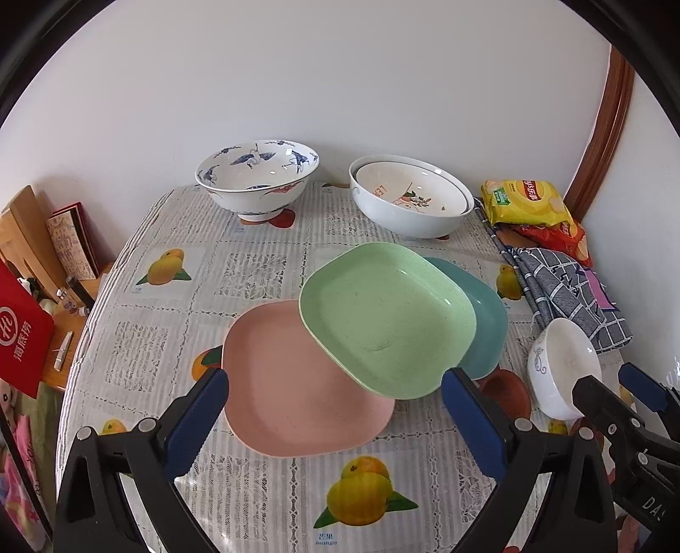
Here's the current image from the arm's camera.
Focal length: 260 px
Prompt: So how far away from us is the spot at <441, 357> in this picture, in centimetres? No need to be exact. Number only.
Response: 21

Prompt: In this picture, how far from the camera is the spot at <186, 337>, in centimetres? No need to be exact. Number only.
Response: 24

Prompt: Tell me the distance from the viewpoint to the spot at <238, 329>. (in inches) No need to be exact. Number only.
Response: 9

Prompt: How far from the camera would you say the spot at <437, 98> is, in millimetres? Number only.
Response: 340

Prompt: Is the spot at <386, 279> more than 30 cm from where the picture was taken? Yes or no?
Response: No.

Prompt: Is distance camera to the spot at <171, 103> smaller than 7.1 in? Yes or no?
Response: No.

